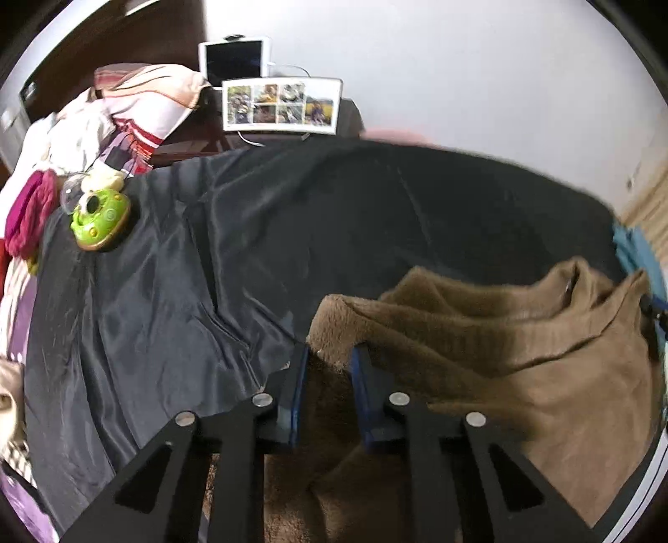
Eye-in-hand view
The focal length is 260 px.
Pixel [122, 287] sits 15.4 centimeters from the camera.
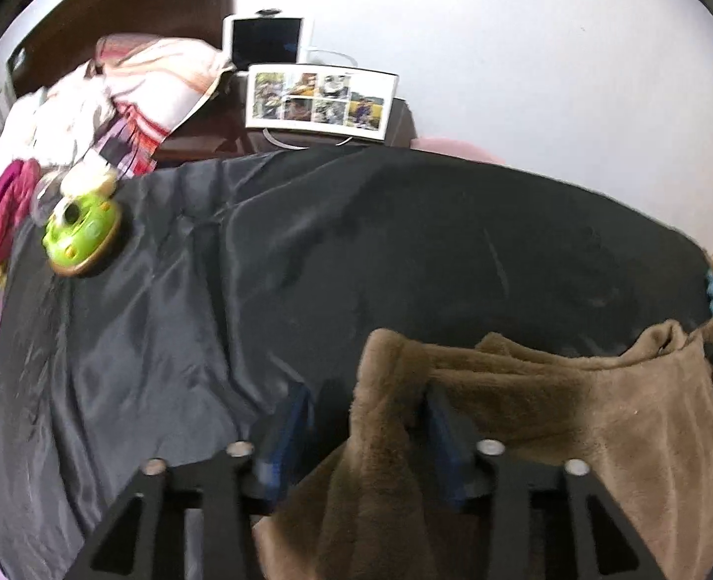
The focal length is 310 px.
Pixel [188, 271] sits 16.3 centimeters from the camera.
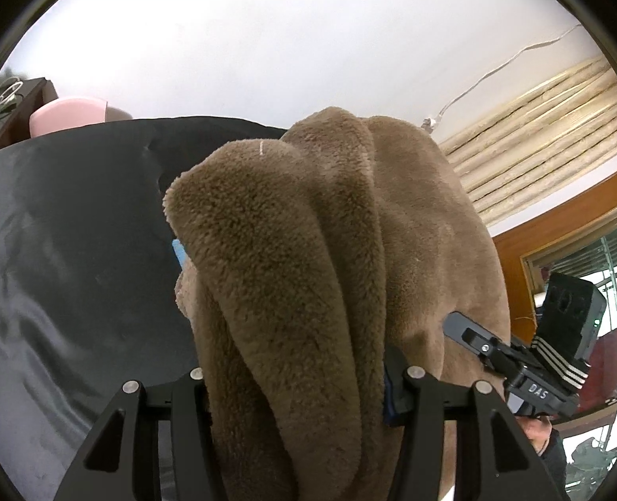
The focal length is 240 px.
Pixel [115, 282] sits 20.6 centimeters from the camera.
